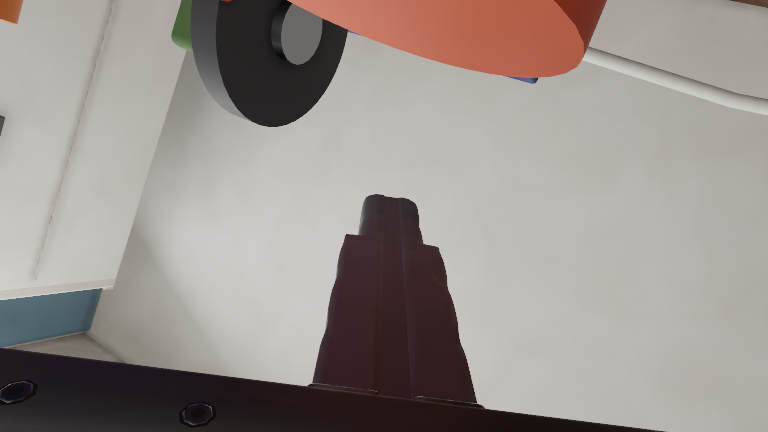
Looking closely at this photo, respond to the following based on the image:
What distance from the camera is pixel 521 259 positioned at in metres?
2.073

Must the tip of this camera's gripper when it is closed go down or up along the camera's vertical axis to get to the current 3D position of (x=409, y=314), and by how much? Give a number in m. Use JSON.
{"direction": "down", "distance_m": 0.020}

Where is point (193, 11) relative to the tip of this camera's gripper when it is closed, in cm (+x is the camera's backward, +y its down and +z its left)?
(-10.7, -13.1, 12.0)

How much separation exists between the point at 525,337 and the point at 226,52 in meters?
1.957

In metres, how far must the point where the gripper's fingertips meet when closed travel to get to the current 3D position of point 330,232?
2.230

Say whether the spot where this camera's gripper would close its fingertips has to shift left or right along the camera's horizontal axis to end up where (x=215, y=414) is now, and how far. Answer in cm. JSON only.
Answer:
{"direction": "left", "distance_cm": 2.4}

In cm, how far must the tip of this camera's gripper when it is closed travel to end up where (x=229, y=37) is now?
19.2

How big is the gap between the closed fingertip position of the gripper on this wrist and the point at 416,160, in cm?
207.3

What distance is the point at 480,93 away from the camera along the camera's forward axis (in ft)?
7.071

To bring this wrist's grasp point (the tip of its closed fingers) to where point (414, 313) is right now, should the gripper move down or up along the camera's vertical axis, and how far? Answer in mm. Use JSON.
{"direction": "down", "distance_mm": 20}

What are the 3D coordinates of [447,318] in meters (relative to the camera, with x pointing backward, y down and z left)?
(-0.121, 0.025, -0.015)

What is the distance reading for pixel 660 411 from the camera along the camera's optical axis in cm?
186.6

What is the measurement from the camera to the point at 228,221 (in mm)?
2660

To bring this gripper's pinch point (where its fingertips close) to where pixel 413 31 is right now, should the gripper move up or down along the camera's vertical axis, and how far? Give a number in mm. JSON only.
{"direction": "up", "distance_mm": 47}

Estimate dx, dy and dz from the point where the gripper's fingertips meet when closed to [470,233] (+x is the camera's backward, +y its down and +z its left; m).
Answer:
(-1.949, 0.072, -0.369)

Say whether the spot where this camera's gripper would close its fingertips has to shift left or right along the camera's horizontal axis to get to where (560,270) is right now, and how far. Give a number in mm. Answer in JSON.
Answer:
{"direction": "right", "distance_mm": 703}

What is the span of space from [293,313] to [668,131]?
5.941ft

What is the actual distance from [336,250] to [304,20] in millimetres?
2071

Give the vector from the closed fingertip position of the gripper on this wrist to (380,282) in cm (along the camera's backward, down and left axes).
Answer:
(7.5, 1.4, 0.2)

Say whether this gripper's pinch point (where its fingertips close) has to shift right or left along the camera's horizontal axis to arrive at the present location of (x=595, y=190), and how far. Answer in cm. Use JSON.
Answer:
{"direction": "right", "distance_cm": 82.5}
